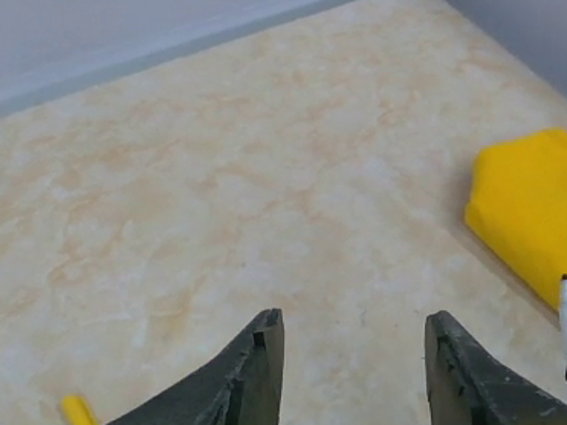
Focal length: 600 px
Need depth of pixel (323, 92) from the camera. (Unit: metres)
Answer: 0.645 m
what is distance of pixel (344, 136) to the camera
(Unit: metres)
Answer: 0.609 m
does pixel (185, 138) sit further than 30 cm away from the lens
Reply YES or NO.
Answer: YES
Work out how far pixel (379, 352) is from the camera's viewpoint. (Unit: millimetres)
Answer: 463 mm
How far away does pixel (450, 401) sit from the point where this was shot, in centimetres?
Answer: 11.1 cm
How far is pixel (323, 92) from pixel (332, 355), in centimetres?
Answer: 30.4 cm
